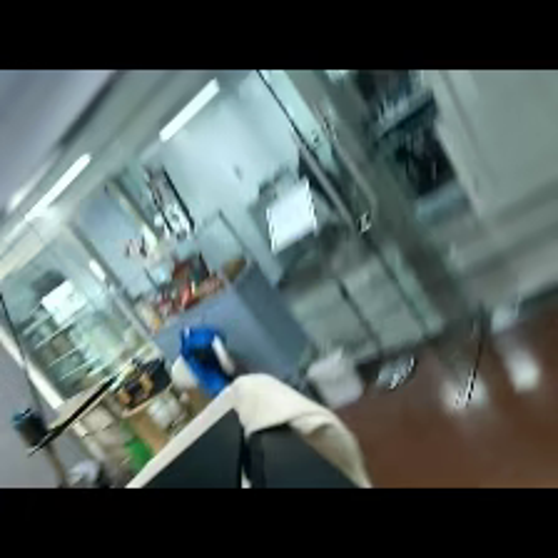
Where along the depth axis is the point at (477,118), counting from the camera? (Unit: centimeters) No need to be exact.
242 cm
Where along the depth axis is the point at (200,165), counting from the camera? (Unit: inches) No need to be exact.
118 in
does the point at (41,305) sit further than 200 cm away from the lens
yep
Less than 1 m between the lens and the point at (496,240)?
nope
